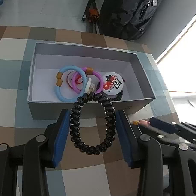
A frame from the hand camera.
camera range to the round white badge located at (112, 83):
23 centimeters.
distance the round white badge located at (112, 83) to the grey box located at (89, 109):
8 centimeters.
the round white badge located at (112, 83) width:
4 centimeters.
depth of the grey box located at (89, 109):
17 centimeters.
